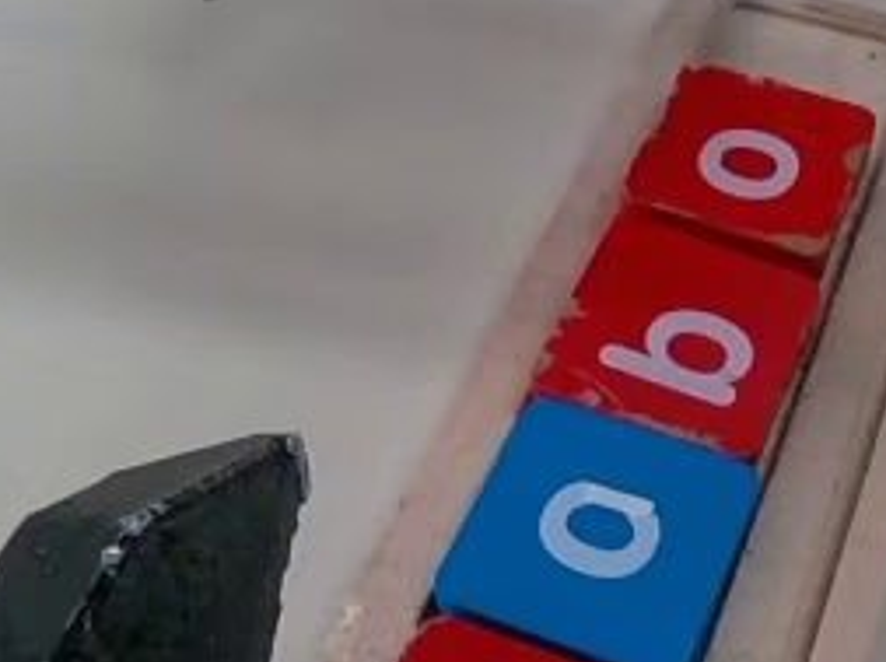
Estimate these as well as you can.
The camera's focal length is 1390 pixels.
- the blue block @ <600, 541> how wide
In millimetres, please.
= 32
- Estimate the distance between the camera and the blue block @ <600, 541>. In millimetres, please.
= 167
